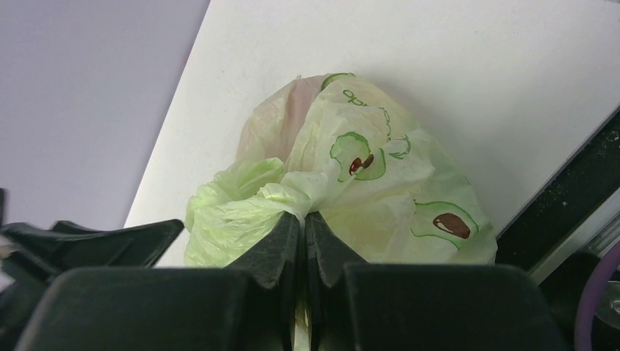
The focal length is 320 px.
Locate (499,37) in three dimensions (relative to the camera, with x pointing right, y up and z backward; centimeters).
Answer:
(16.8, 12.0, -27.3)

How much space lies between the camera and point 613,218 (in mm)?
212

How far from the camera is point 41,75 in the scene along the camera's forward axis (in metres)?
0.601

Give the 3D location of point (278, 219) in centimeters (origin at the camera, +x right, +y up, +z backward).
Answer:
(-1.3, -1.9, -13.9)

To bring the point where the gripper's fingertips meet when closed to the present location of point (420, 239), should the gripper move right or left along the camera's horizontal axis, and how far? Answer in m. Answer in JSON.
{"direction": "right", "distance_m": 0.073}

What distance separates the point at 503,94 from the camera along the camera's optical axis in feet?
0.873

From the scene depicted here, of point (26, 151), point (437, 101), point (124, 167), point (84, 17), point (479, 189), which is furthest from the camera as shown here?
point (124, 167)

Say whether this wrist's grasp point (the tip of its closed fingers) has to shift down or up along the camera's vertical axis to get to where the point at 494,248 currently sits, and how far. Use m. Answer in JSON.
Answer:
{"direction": "down", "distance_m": 0.037}

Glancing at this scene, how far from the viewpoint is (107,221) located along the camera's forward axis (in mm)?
879

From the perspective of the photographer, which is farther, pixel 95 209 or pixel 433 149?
pixel 95 209

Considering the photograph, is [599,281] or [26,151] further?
[26,151]

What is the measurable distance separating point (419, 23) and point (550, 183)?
20.0 cm

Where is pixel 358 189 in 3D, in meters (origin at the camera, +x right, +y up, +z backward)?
(0.027, -0.008, -0.167)

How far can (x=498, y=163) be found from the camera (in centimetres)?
26.3

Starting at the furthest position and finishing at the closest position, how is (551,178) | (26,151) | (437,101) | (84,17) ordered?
(26,151)
(84,17)
(437,101)
(551,178)

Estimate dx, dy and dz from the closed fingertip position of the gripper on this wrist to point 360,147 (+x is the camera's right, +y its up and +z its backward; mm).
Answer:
(32, 33, -26)

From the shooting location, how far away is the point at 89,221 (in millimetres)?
846

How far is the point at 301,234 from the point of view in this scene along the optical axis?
11.3cm

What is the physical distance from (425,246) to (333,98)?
0.120 meters

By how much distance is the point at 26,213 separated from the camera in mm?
740

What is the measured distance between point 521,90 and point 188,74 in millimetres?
654

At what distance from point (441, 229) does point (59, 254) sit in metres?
0.290

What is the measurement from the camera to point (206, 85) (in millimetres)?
641

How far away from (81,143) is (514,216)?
2.730 feet

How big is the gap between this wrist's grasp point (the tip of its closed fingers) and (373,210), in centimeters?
4.8

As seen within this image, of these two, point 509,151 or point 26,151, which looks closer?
point 509,151

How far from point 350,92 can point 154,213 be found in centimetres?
66.2
